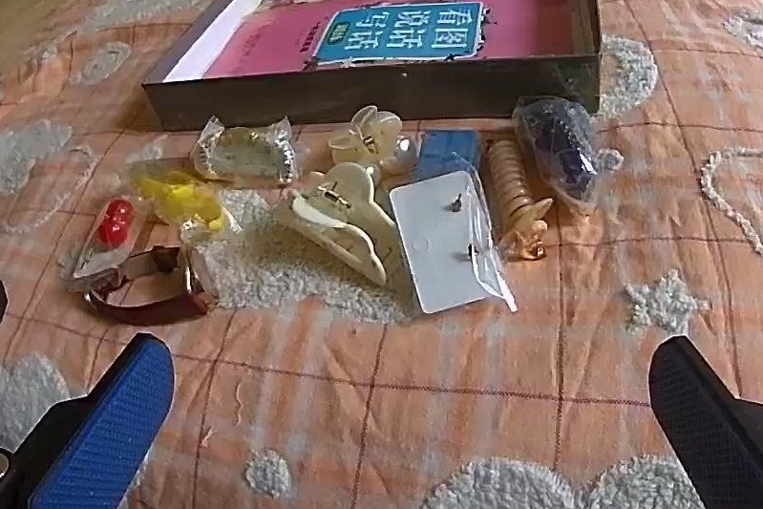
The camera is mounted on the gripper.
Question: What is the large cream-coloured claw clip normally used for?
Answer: Holding hair in place

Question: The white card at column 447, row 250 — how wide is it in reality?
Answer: 42 millimeters.

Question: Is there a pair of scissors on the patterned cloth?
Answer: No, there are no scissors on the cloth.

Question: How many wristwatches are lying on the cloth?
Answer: There is one wristwatch.

